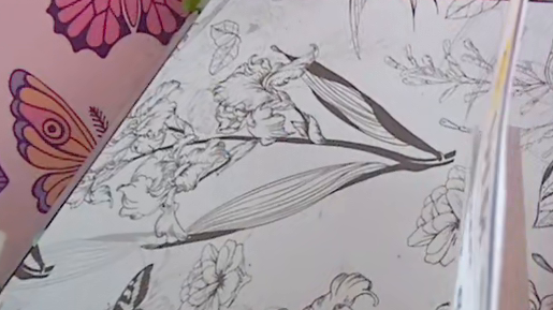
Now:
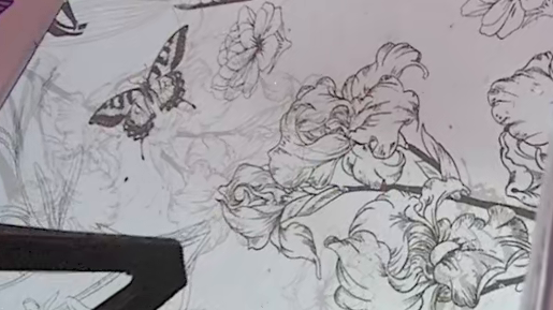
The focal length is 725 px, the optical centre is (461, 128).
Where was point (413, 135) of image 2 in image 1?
out of view
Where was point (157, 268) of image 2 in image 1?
out of view
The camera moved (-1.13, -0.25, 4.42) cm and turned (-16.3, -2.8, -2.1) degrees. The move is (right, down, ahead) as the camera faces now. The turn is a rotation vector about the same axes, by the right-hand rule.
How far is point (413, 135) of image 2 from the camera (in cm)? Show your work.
Match in image 1: out of view, so can't triangulate
Depth by eye ≈ 38.8 cm
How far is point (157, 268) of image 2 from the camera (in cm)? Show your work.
Match in image 1: out of view, so can't triangulate
Depth by eye ≈ 22.2 cm
